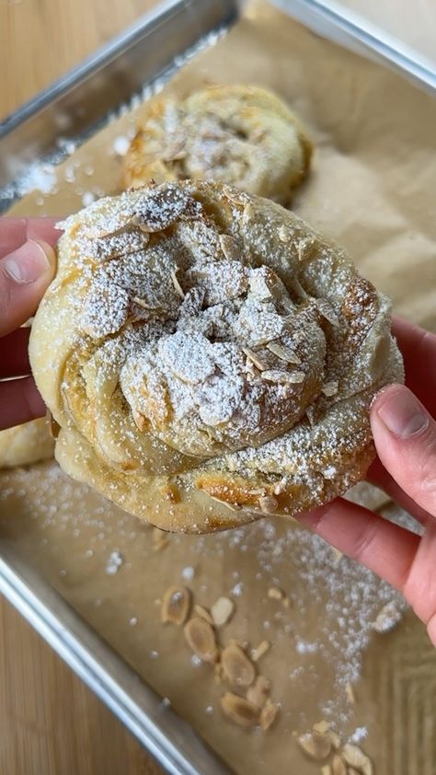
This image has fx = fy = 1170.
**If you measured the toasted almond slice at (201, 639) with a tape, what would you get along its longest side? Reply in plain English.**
Roughly 0.018m.

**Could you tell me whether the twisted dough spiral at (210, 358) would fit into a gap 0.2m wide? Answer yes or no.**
Yes.

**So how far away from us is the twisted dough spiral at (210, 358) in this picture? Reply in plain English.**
Somewhere near 0.349m.

